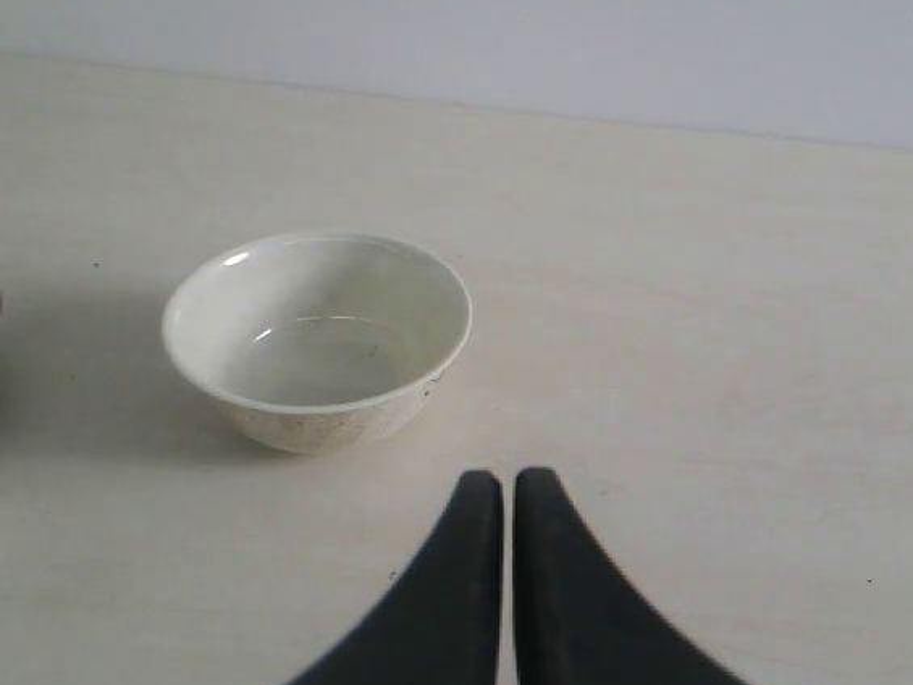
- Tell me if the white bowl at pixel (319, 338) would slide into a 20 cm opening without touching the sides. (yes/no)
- yes
